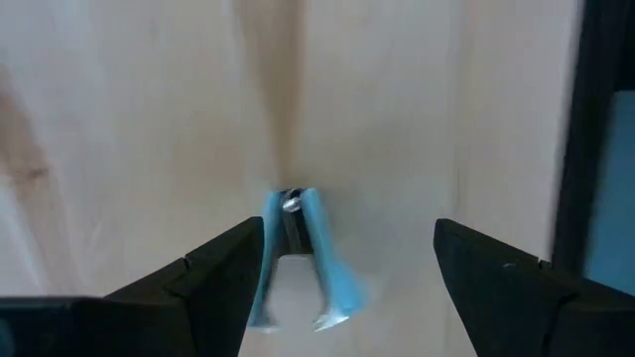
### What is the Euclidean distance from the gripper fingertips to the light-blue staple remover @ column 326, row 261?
roughly 0.019 m

